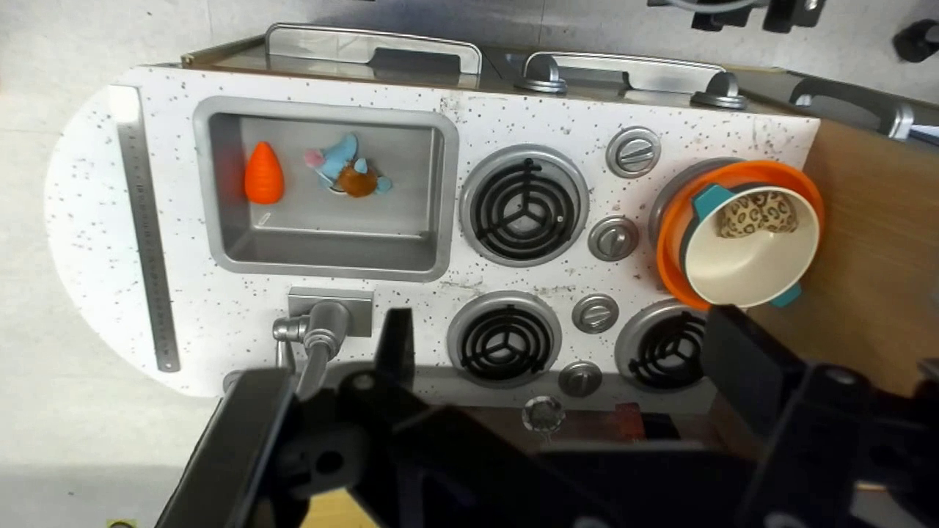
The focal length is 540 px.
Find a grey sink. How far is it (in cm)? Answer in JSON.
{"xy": [329, 268], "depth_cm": 61.0}
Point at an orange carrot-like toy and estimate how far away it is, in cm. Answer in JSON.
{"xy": [265, 176], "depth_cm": 62.6}
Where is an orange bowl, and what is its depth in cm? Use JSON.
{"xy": [671, 256], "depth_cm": 52.9}
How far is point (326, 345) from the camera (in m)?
0.563
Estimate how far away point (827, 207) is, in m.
0.519
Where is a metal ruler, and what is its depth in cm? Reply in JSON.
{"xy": [147, 243], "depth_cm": 60.1}
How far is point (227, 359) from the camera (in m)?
0.663
